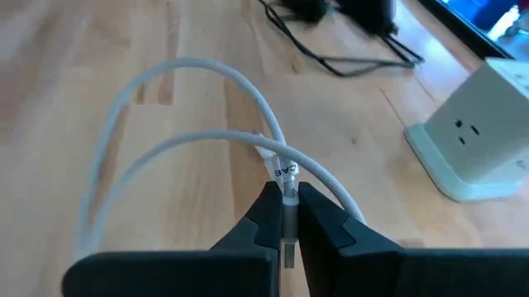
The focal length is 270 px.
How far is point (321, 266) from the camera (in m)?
0.07
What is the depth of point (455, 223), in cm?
20.4
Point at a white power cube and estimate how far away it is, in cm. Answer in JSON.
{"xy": [469, 143], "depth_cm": 20.5}
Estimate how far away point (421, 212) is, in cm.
20.4
